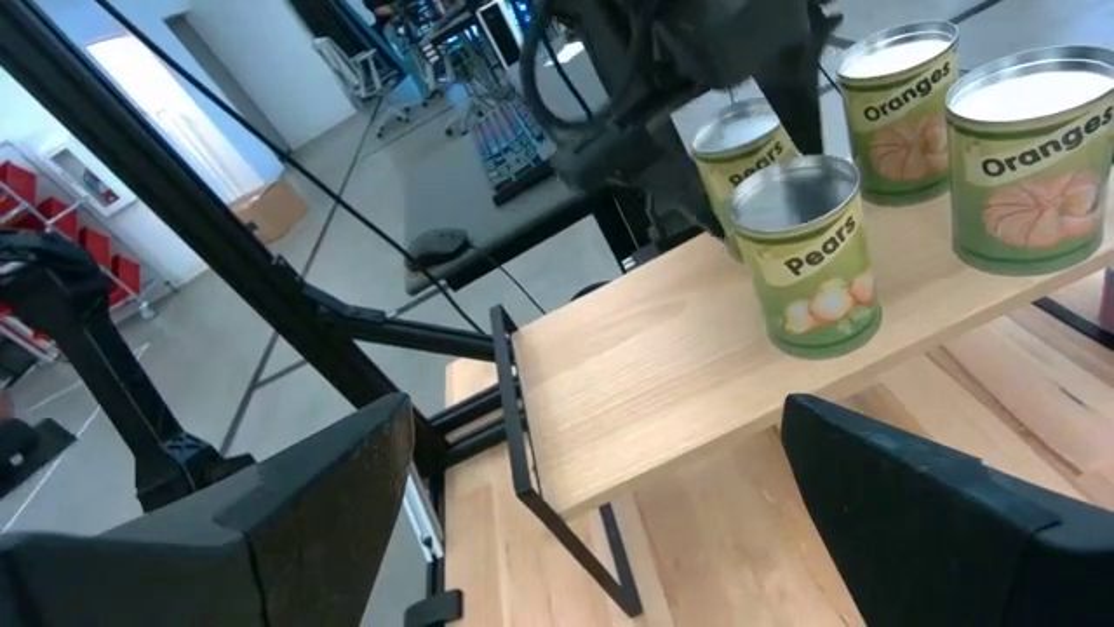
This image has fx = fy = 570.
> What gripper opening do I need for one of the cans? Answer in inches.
2.5 in
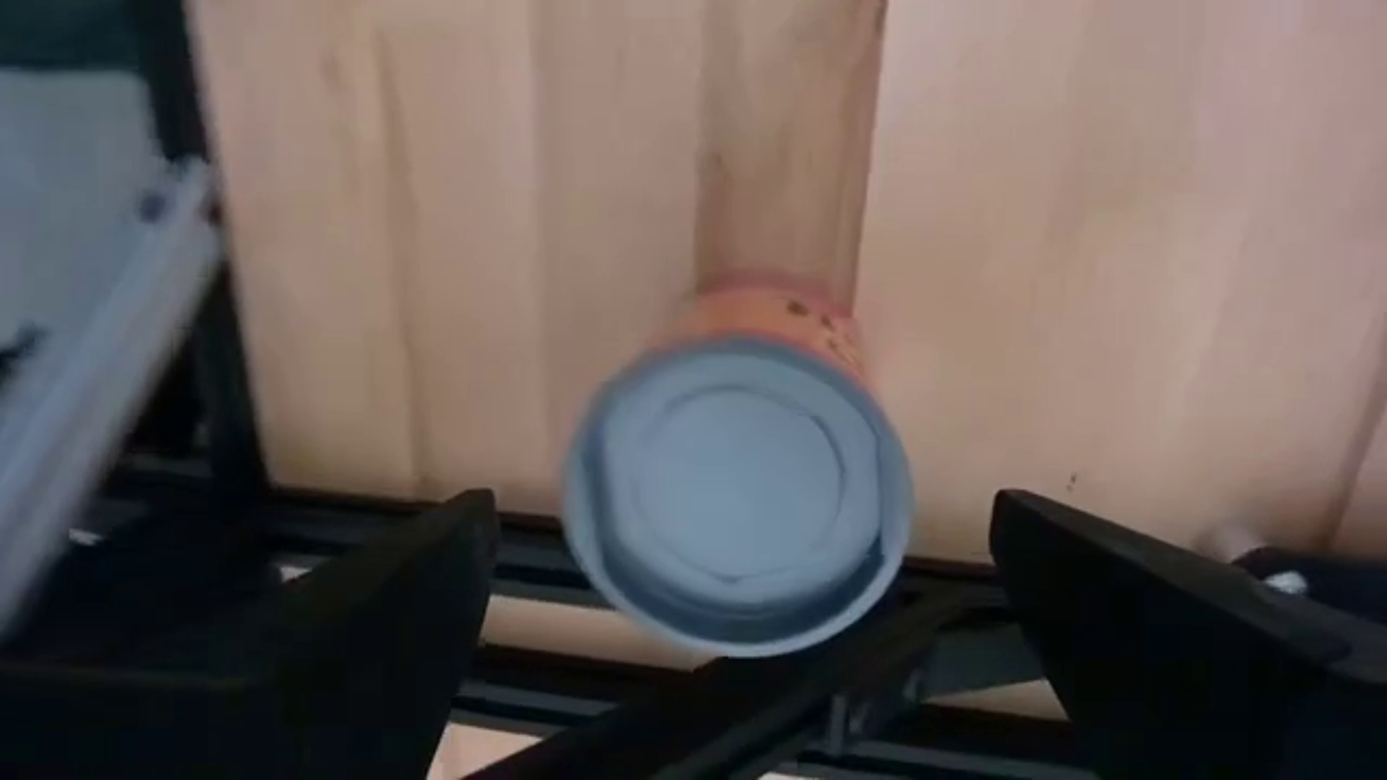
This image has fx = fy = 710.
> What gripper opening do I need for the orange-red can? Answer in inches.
2.4 in
